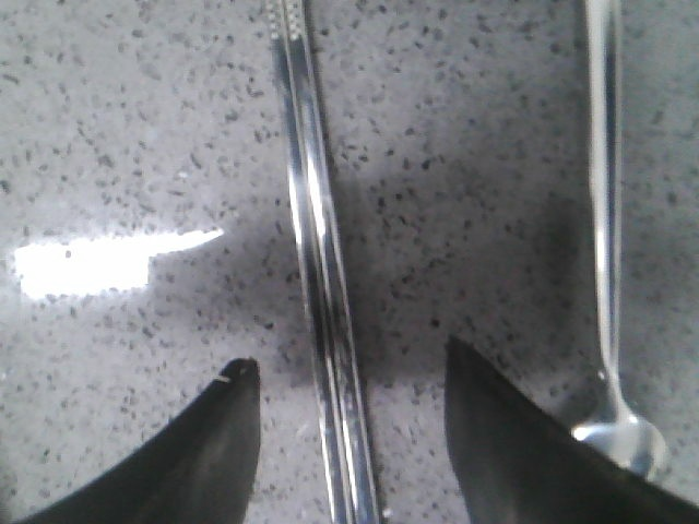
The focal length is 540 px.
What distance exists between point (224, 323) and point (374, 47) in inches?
3.05

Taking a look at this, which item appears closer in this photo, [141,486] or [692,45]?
[141,486]

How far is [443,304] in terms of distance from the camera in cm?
14.1

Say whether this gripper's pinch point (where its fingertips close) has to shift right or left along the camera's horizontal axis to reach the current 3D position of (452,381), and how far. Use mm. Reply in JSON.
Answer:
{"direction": "right", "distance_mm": 17}

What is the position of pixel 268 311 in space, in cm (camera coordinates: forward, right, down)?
(13.9, -2.0, 1.6)

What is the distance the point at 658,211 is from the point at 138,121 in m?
0.13

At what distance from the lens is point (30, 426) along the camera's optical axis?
5.66 inches

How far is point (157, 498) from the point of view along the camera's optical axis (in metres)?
0.07

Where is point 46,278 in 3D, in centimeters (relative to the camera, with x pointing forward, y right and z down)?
(13.4, -7.4, 0.7)

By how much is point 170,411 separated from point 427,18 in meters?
0.12

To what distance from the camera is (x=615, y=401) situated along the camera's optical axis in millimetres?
149

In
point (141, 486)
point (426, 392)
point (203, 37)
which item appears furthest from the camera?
point (426, 392)

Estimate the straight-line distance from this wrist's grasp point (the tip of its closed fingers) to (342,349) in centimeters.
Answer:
2.6

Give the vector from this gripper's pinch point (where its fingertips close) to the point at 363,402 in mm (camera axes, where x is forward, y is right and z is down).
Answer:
(30, 2, 10)

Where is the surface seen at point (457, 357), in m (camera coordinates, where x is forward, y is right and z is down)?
(0.111, 0.023, 0.022)

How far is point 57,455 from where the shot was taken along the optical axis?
146 millimetres

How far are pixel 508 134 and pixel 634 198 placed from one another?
37mm

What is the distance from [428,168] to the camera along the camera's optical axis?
13.2 cm

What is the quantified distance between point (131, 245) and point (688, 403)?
0.16 meters

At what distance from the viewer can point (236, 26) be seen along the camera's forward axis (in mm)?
123

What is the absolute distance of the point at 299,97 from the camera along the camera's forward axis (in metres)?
0.13

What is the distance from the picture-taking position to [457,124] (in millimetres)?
130

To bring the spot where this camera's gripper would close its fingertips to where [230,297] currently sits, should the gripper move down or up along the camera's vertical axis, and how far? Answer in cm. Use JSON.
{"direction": "up", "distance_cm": 2.0}

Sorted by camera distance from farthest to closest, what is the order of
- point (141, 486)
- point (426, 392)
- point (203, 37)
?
point (426, 392)
point (203, 37)
point (141, 486)

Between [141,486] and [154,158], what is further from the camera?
[154,158]

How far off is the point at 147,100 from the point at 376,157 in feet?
0.18

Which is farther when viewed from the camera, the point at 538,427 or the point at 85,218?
the point at 85,218
